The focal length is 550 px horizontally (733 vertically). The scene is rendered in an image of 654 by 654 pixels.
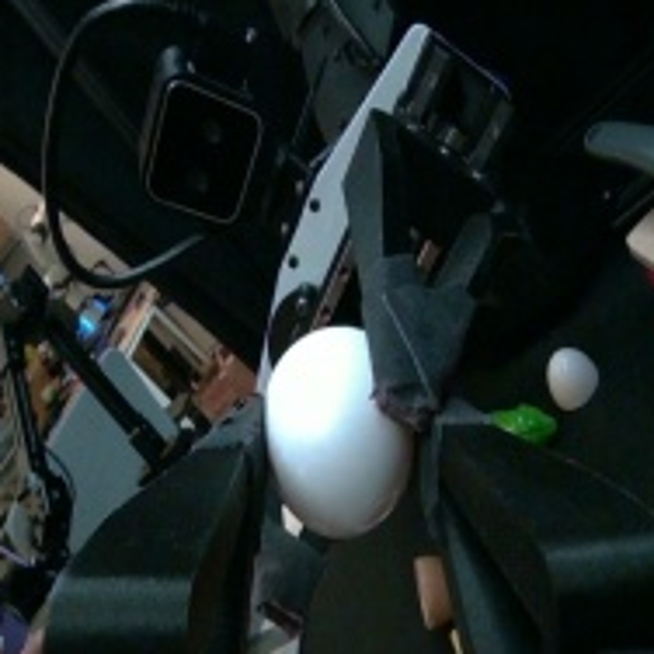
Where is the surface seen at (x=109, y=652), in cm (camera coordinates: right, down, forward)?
(-2.8, 3.1, 6.8)

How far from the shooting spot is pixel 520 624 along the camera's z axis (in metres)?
0.106

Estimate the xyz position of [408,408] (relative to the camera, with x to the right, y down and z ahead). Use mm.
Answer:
(18, 14, 121)

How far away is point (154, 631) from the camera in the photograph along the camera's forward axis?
68 millimetres

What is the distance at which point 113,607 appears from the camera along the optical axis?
2.73 inches

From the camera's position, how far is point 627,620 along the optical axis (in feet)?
0.232

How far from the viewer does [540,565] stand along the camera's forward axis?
2.95 inches

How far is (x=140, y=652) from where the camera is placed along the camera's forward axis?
68 mm

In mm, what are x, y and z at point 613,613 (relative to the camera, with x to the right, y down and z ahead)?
(37, 28, 71)

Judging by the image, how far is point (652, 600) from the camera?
71mm

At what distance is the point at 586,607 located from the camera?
7.1cm

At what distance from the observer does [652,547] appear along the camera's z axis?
2.92 inches
